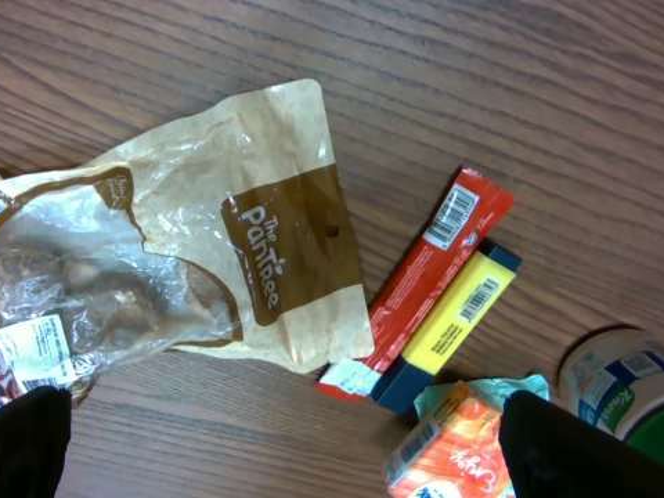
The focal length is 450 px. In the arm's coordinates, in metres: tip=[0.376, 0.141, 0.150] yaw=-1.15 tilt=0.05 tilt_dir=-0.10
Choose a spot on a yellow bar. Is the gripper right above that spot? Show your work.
Yellow bar: pixel (457, 318)
Spot straight below the gripper: (282, 213)
Error right in the picture ≈ 0.095 m
Error up in the picture ≈ -0.061 m
Picture right, in the arm's axes = (cos(yaw), sin(yaw)) = (cos(-1.15), sin(-1.15)) = (0.408, -0.913)
Picture up, in the arm's axes = (-sin(yaw), cos(yaw)) = (0.913, 0.408)
Move = error right * picture right + error up * picture up = 0.095 * (0.408, -0.913) + (-0.061) * (0.913, 0.408) = (-0.017, -0.112) m
Target = tip + move = (0.376, 0.141) + (-0.017, -0.112) = (0.359, 0.029) m
Length of the move = sqrt((-0.017)^2 + (-0.112)^2) = 0.113 m
Lined up (within 0.02 m)? 0.113 >= 0.02, so no
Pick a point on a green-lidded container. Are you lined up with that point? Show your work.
Green-lidded container: pixel (638, 401)
Spot straight below the gripper: (282, 213)
Error right in the picture ≈ 0.175 m
Error up in the picture ≈ -0.085 m
Picture right, in the arm's axes = (cos(yaw), sin(yaw)) = (cos(-1.15), sin(-1.15)) = (0.408, -0.913)
Picture up, in the arm's axes = (-sin(yaw), cos(yaw)) = (0.913, 0.408)
Move = error right * picture right + error up * picture up = 0.175 * (0.408, -0.913) + (-0.085) * (0.913, 0.408) = (-0.006, -0.194) m
Target = tip + move = (0.376, 0.141) + (-0.006, -0.194) = (0.370, -0.053) m
Length of the move = sqrt((-0.006)^2 + (-0.194)^2) = 0.194 m
Lined up (within 0.02 m)? 0.194 >= 0.02, so no
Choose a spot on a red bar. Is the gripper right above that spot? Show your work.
Red bar: pixel (430, 277)
Spot straight below the gripper: (282, 213)
Error right in the picture ≈ 0.080 m
Error up in the picture ≈ -0.038 m
Picture right, in the arm's axes = (cos(yaw), sin(yaw)) = (cos(-1.15), sin(-1.15)) = (0.408, -0.913)
Picture up, in the arm's axes = (-sin(yaw), cos(yaw)) = (0.913, 0.408)
Move = error right * picture right + error up * picture up = 0.080 * (0.408, -0.913) + (-0.038) * (0.913, 0.408) = (-0.002, -0.089) m
Target = tip + move = (0.376, 0.141) + (-0.002, -0.089) = (0.374, 0.052) m
Length of the move = sqrt((-0.002)^2 + (-0.089)^2) = 0.089 m
Lined up (within 0.02 m)? 0.089 >= 0.02, so no
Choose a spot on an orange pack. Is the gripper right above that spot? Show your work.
Orange pack: pixel (457, 443)
Spot straight below the gripper: (282, 213)
Error right in the picture ≈ 0.094 m
Error up in the picture ≈ -0.124 m
Picture right, in the arm's axes = (cos(yaw), sin(yaw)) = (cos(-1.15), sin(-1.15)) = (0.408, -0.913)
Picture up, in the arm's axes = (-sin(yaw), cos(yaw)) = (0.913, 0.408)
Move = error right * picture right + error up * picture up = 0.094 * (0.408, -0.913) + (-0.124) * (0.913, 0.408) = (-0.075, -0.136) m
Target = tip + move = (0.376, 0.141) + (-0.075, -0.136) = (0.301, 0.005) m
Length of the move = sqrt((-0.075)^2 + (-0.136)^2) = 0.155 m
Lined up (within 0.02 m)? 0.155 >= 0.02, so no
